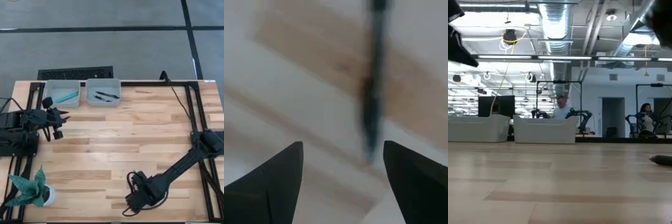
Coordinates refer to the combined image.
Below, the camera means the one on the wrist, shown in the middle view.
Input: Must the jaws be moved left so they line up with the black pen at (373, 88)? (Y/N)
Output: N.
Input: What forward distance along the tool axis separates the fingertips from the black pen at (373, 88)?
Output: The gripper's remaining advance to be level with the black pen at (373, 88) is 3.3cm.
